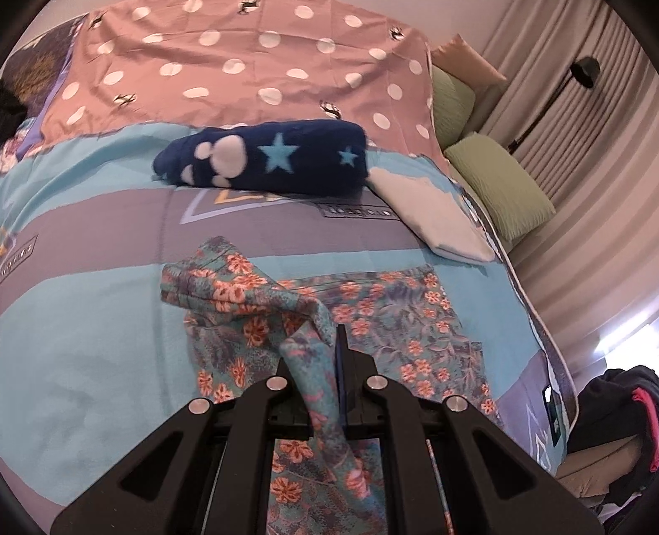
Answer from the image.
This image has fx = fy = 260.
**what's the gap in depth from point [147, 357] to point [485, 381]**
Roughly 86 mm.

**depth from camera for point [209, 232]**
Roughly 264 mm.

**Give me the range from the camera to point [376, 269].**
Roughly 314 mm.

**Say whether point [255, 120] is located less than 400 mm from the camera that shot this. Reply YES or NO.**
NO.

